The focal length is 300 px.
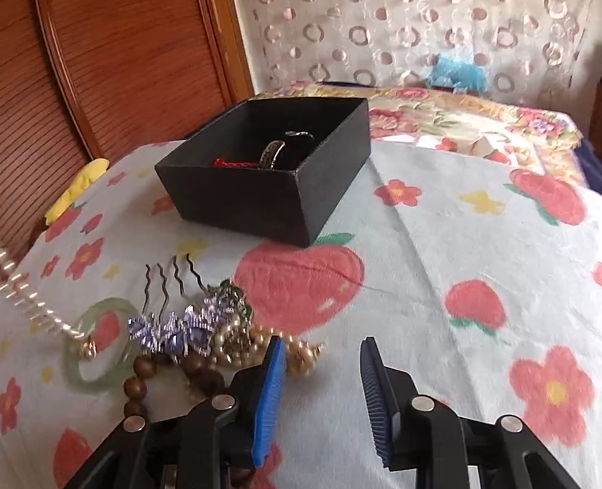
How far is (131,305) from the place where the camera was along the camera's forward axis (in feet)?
0.611

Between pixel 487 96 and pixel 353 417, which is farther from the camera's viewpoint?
pixel 487 96

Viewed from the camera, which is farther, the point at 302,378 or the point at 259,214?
the point at 259,214

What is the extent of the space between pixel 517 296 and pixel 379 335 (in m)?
0.085

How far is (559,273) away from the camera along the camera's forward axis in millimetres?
136

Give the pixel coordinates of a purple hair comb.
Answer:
[178,318]

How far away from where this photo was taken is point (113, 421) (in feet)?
0.409

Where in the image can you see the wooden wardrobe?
(57, 56)

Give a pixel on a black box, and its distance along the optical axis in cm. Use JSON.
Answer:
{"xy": [270, 169], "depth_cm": 15.8}

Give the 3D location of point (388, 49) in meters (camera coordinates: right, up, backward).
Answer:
(0.531, 1.291, -1.585)

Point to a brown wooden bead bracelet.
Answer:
(140,384)

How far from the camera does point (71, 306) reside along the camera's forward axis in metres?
0.201

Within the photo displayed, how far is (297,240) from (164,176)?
0.117 m

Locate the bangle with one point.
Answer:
(99, 345)

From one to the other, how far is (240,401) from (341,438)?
57 millimetres

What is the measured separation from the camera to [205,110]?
1.170 meters

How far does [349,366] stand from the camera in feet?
0.427

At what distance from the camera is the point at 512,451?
0.045 metres

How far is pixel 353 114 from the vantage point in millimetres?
199

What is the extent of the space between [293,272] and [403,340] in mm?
77

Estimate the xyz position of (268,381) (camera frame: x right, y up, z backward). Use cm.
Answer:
(-1.1, -4.4, -9.0)

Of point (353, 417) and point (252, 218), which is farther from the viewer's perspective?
point (252, 218)
